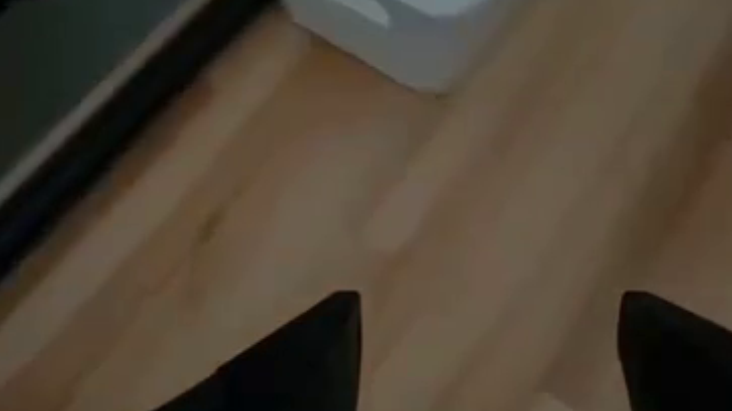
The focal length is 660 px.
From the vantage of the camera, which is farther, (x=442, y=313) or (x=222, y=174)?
(x=222, y=174)

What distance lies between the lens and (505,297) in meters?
0.327

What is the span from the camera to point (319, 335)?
87 mm

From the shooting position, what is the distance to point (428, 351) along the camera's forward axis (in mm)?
318

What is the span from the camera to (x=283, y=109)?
37.8cm

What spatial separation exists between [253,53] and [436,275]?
172mm

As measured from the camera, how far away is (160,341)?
329 mm

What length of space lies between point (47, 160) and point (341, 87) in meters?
0.158

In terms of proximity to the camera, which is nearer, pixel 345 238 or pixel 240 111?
pixel 345 238

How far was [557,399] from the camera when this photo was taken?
0.305 m

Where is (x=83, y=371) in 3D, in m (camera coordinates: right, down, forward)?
(-0.133, 0.079, 0.325)

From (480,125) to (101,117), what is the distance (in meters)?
0.204

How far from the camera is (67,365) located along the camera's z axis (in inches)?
12.87

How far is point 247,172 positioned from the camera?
14.30 inches

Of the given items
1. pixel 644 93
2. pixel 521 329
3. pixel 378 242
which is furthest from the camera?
pixel 644 93

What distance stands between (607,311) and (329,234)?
5.86 inches

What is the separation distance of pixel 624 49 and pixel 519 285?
0.167 metres

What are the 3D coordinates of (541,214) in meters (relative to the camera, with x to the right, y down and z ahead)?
(0.095, 0.005, 0.344)

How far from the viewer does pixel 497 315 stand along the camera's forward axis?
1.062ft

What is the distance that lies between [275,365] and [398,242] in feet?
0.871

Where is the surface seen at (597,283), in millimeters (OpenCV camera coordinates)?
(120, 40, 327)

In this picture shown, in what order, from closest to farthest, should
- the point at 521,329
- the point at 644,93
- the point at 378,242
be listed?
1. the point at 521,329
2. the point at 378,242
3. the point at 644,93

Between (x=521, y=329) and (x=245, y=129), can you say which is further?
(x=245, y=129)
